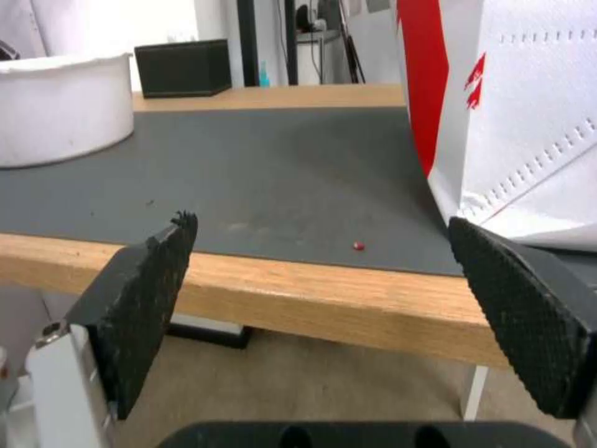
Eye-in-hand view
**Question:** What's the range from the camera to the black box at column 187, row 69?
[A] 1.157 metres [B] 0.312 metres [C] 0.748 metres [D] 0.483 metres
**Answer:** C

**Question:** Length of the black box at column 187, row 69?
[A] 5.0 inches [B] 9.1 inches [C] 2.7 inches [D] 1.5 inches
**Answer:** B

